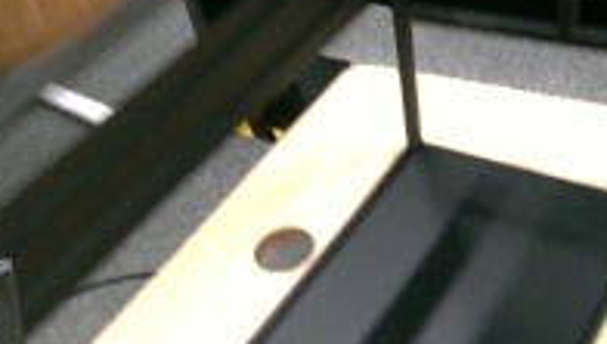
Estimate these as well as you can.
How far does the tabletop at column 283, row 249 lie from the point of view of this shot (mm)?
It's 581 millimetres away.
Depth to the surface at column 376, row 308, please. (in mm)
It's roughly 501 millimetres from the lens.
The surface at column 308, row 199 or the surface at column 376, row 299: which one is farther away from the camera?
It would be the surface at column 308, row 199.
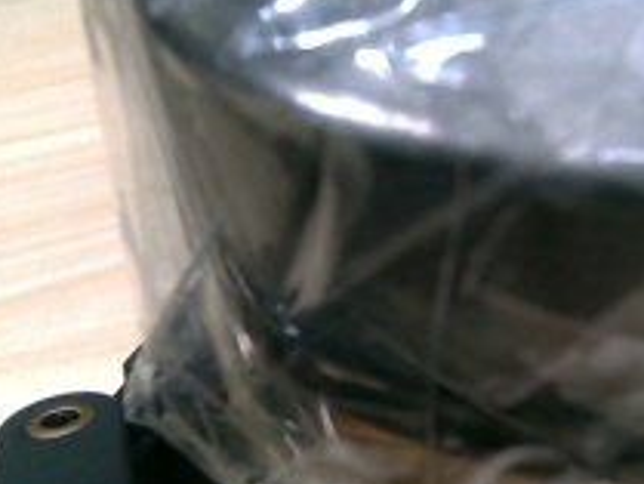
How far does the surface at column 93, row 297 lie from the point of view of this shot (mm)?
It's 225 millimetres away.
Depth to the surface at column 50, row 220, please. (in mm)
It's roughly 251 millimetres from the lens.
The surface at column 7, row 235 or the surface at column 57, row 371: which one is farther away from the camera?
It would be the surface at column 7, row 235.
